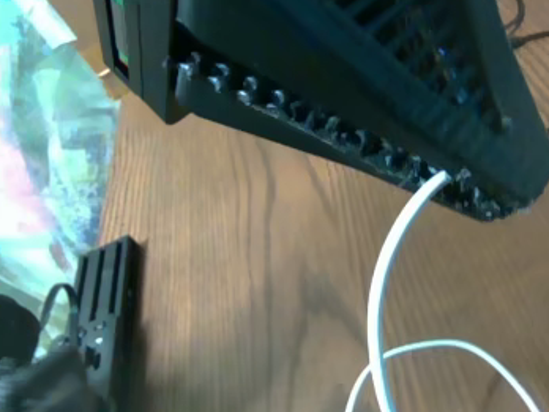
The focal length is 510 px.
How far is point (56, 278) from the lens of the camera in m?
1.091

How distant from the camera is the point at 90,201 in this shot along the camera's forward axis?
970 millimetres

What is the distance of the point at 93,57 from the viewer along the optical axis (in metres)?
0.787

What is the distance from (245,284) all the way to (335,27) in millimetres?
381

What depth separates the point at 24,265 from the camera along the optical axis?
1.056 metres

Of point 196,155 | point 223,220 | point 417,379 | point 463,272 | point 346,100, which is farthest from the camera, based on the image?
point 196,155

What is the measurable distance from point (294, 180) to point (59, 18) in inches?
18.07

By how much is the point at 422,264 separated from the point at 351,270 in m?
0.058

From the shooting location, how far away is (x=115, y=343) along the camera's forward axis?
436mm

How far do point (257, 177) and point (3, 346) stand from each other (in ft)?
0.928

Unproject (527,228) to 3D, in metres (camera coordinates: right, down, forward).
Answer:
(0.188, 0.016, 0.362)

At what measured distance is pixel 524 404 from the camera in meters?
0.288

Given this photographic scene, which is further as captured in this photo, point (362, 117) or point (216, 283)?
point (216, 283)

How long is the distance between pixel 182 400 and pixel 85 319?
132 mm

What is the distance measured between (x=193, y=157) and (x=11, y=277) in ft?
2.144

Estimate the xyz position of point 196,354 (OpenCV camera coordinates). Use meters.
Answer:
(-0.063, 0.121, 0.425)

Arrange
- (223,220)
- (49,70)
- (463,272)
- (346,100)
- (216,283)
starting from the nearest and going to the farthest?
(346,100) < (463,272) < (216,283) < (223,220) < (49,70)

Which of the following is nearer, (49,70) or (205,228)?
(205,228)

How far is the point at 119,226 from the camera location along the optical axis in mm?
592

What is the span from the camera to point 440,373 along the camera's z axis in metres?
0.323

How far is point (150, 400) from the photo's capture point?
1.359 feet

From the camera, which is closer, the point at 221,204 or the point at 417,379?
the point at 417,379

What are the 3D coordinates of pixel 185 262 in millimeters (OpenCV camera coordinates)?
(-84, 55, 504)
